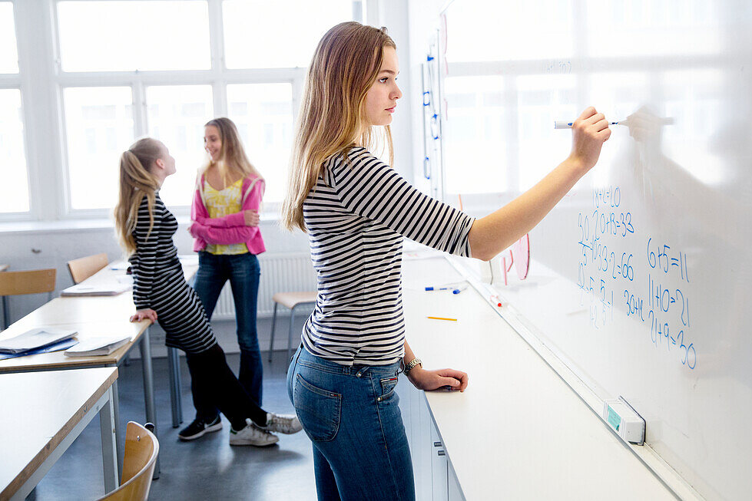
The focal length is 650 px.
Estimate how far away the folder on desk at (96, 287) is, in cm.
334.2
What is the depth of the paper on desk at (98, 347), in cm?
237.7
